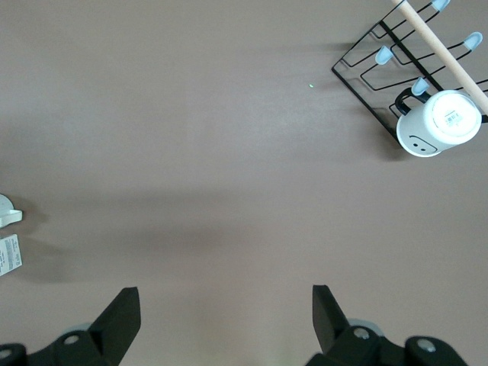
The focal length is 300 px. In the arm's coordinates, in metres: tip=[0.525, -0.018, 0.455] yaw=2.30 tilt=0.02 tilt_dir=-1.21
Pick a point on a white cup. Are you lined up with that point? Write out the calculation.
White cup: pixel (443, 123)
Going straight down, the gripper lands at: (243, 189)
Offset right in the picture ≈ 0.309 m
Offset up in the picture ≈ 0.114 m
Picture right, in the arm's axes = (cos(yaw), sin(yaw)) = (cos(2.30), sin(2.30)) = (-0.666, 0.746)
Picture up, in the arm's axes = (-sin(yaw), cos(yaw)) = (-0.746, -0.666)
Move = offset right × picture right + offset up × picture up = 0.309 × (-0.666, 0.746) + 0.114 × (-0.746, -0.666) = (-0.291, 0.155) m
New position = tip + move = (0.525, -0.018) + (-0.291, 0.155) = (0.234, 0.137) m
Distance to move = √((-0.291)² + 0.155²) = 0.330 m
Lined up (within 0.02 m)? 0.330 ≥ 0.02, so no
